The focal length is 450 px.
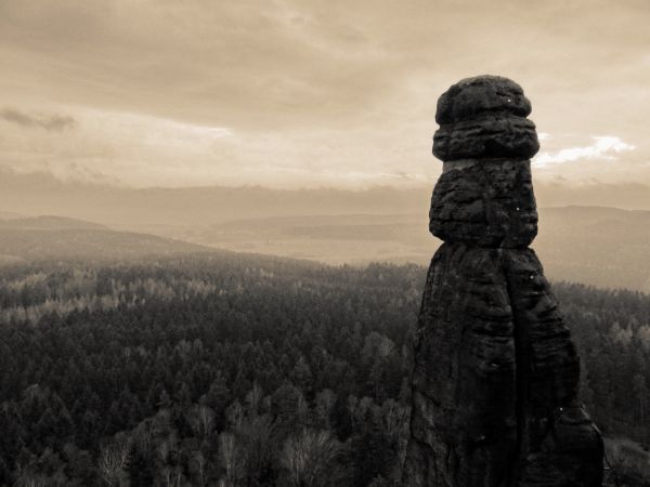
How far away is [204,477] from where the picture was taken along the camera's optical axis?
238ft

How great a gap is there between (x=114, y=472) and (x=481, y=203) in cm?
7210

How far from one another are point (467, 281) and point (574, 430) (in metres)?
8.11

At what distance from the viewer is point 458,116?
77.0 feet

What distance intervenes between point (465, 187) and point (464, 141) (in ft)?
7.78

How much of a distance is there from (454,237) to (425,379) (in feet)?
24.9

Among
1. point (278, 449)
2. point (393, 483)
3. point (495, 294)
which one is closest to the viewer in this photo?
point (495, 294)

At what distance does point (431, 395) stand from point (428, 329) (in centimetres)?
333

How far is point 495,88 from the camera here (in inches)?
880

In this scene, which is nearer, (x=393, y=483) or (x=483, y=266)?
(x=483, y=266)

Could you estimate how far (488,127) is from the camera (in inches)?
865

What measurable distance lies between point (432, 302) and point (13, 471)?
8674cm

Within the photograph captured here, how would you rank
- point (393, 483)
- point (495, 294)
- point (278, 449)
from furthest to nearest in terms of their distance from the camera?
point (278, 449) > point (393, 483) > point (495, 294)

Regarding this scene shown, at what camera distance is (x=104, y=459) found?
73250mm

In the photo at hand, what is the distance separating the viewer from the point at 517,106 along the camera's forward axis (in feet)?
73.5

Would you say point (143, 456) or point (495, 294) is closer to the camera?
point (495, 294)

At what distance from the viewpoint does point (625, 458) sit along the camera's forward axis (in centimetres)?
7481

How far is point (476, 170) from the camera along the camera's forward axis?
22.7 m

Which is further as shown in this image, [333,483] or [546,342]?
[333,483]

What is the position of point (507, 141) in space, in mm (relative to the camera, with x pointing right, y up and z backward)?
(8886, 4984, -21828)

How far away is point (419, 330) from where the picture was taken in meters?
24.7

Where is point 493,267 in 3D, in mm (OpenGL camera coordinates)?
(8142, -1178, -21672)

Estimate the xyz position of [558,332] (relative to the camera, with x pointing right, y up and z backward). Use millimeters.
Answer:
(11178, -4279, -21469)
